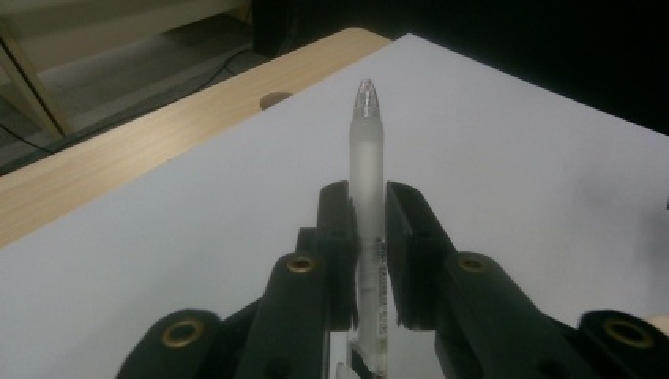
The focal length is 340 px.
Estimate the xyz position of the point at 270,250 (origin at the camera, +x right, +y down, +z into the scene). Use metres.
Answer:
(-0.045, 0.044, 0.246)

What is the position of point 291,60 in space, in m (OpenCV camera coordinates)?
(-0.058, -0.178, 0.474)

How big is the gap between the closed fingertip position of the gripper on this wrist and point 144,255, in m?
0.190

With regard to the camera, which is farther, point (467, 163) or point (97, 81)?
point (97, 81)

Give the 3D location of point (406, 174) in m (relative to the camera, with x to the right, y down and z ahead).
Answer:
(0.066, -0.013, 0.311)

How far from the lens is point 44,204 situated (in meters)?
0.278

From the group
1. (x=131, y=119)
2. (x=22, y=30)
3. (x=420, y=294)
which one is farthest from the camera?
(x=131, y=119)

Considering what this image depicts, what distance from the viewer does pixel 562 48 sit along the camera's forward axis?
2.125ft

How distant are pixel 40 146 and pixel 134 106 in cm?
34.7

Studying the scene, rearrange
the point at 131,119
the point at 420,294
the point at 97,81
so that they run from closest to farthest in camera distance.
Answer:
the point at 420,294, the point at 131,119, the point at 97,81

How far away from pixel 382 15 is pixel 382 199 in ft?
3.475

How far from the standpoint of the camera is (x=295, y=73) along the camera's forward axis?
451mm

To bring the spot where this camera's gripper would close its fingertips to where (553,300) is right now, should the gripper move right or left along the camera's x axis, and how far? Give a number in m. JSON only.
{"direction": "right", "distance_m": 0.144}

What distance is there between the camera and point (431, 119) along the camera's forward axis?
0.372 metres

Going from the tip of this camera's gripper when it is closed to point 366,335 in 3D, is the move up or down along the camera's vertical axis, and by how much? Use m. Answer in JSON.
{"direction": "down", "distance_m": 0.028}

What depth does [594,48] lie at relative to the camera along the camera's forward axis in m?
0.619

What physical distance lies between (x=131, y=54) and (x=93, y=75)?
0.719ft

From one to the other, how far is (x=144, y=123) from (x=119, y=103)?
4.095 ft

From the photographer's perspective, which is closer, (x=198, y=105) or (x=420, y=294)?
(x=420, y=294)

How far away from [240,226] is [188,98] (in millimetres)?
215

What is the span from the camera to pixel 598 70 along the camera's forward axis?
63.1 cm

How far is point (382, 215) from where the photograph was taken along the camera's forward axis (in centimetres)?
9.0

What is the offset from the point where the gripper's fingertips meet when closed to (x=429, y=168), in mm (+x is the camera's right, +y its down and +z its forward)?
(80, -26, 208)

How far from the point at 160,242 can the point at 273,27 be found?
140.9 centimetres

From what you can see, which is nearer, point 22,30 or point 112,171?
point 112,171

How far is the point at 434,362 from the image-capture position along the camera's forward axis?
20.4 centimetres

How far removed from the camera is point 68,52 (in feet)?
3.662
